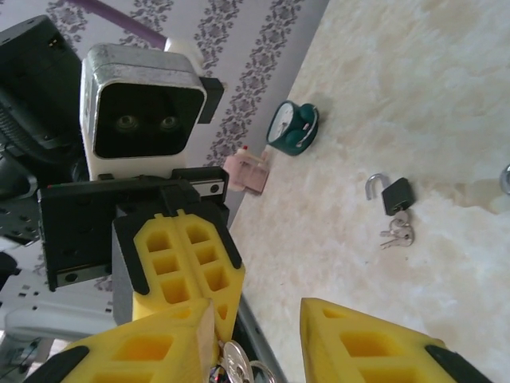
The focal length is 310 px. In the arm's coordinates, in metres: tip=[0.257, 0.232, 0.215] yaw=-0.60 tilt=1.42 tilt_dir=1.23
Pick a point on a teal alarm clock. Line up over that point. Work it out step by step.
Teal alarm clock: at (290, 127)
Where the gripper would land: right of the picture
Gap right in the picture ~ -0.126 m
Gap up in the picture ~ 0.407 m
Picture right, in the arm's axes = (cos(yaw), sin(yaw)) = (cos(-0.60), sin(-0.60)) = (0.825, -0.565)
Picture up, in the arm's axes = (-sin(yaw), cos(yaw)) = (0.565, 0.825)
Move = gap right * picture right + gap up * picture up = -0.126 * (0.825, -0.565) + 0.407 * (0.565, 0.825) = (0.126, 0.407) m
Target = tip + move = (0.257, 0.232) + (0.126, 0.407) = (0.383, 0.639) m
Distance to move = sqrt(0.126**2 + 0.407**2) = 0.426 m
Lined up to begin with (within 0.02 m)? 0.426 >= 0.02, so no
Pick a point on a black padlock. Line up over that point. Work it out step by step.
Black padlock: at (397, 194)
Where the gripper would land: right of the picture
Gap right in the picture ~ -0.036 m
Gap up in the picture ~ 0.187 m
Picture right, in the arm's axes = (cos(yaw), sin(yaw)) = (cos(-0.60), sin(-0.60)) = (0.825, -0.565)
Picture up, in the arm's axes = (-sin(yaw), cos(yaw)) = (0.565, 0.825)
Move = gap right * picture right + gap up * picture up = -0.036 * (0.825, -0.565) + 0.187 * (0.565, 0.825) = (0.076, 0.175) m
Target = tip + move = (0.257, 0.232) + (0.076, 0.175) = (0.333, 0.407) m
Distance to move = sqrt(0.076**2 + 0.175**2) = 0.191 m
Lined up to begin with (within 0.02 m)? 0.191 >= 0.02, so no
